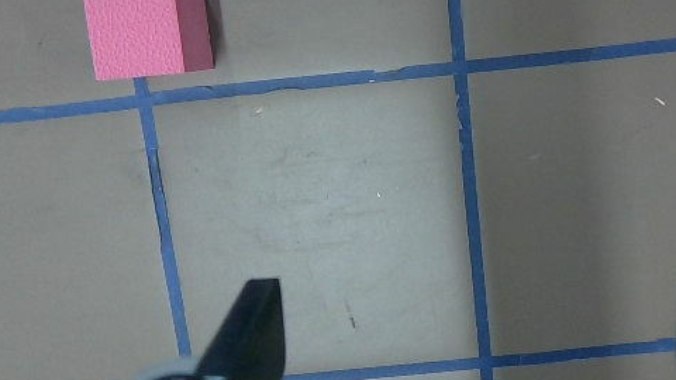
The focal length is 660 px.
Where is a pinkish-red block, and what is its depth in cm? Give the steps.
Location: (147, 28)
Edge pixels: (88, 36), (207, 24)
Span in pixels = √((207 - 88)² + (36 - 24)²) = 120 px
True span ≈ 7.8 cm
Distance from the camera = focal length · true span / span in pixels = 660 · 7.8 / 120 = 42.9 cm
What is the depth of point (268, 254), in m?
0.518
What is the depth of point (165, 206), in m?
0.512
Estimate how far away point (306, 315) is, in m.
0.526
